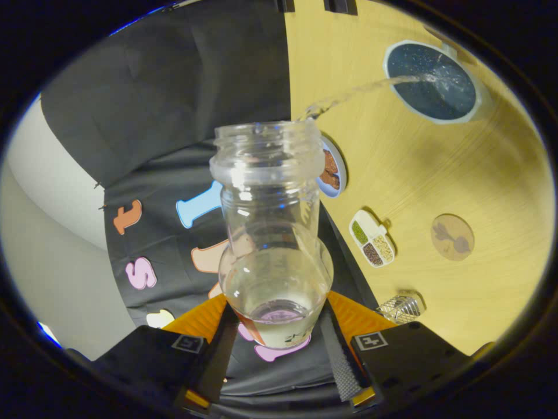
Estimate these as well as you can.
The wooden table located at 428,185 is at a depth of 0.212 m.
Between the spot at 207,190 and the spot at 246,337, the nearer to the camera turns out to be the spot at 246,337.
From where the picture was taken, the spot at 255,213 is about 0.073 m away.
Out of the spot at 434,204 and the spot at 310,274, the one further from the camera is the spot at 434,204.
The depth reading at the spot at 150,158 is 0.922 m.
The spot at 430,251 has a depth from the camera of 0.241 m.
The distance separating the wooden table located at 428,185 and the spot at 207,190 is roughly 0.908 m.
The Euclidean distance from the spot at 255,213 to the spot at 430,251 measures 0.325 m.
